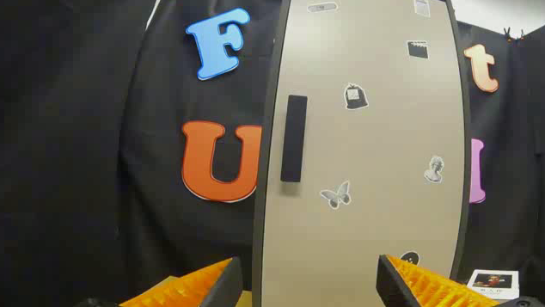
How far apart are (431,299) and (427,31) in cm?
53.0

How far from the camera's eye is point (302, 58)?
1.411 ft

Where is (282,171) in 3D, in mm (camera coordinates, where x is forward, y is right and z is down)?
(407, 14, 31)

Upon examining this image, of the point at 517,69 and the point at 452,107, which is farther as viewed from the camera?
the point at 517,69

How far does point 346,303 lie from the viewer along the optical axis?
0.400m

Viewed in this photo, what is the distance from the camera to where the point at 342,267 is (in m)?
0.403

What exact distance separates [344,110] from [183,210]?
67.9 cm

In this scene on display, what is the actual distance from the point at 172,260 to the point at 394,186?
0.820 m

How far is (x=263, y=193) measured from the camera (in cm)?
41.7

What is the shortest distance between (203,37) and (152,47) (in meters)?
0.206

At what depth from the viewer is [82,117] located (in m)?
0.702

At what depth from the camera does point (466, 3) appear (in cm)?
114.2

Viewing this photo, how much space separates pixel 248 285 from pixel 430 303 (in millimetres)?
873

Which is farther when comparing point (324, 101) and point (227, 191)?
point (227, 191)

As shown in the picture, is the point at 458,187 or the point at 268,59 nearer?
the point at 458,187

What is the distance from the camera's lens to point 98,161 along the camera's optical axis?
30.44 inches

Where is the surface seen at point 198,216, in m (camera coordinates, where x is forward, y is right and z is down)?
(0.864, -0.249, 0.233)

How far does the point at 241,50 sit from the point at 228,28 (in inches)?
5.03

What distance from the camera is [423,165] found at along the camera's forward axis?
401 mm

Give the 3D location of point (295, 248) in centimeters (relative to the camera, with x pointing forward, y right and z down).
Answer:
(40.8, 3.1, 16.9)

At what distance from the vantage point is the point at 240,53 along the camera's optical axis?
3.054 feet
